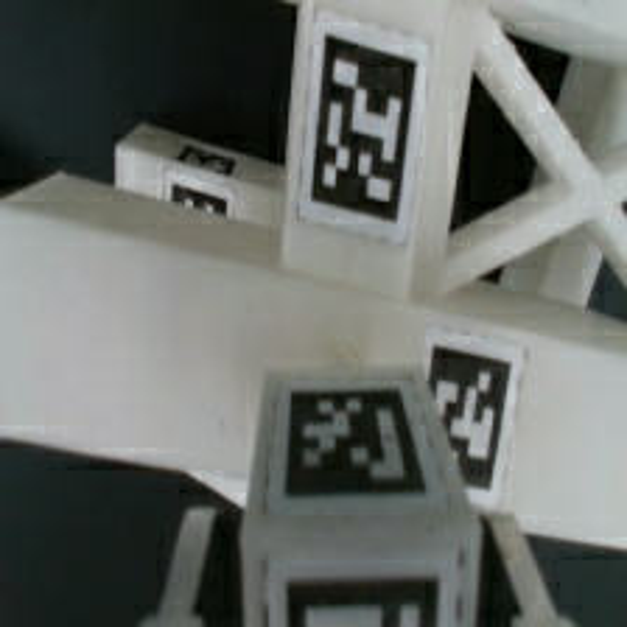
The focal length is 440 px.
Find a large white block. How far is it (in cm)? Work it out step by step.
Position in the image: (356, 513)
Edges: (250, 498), (466, 498)
Span in pixels = 466 - 250 = 216 px
Real span ≈ 3.0 cm
Distance = focal length · real span / span in pixels = 440 · 3.0 / 216 = 6.1 cm
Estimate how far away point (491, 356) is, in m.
0.11
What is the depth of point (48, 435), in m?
0.10
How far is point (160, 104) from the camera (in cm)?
18.4
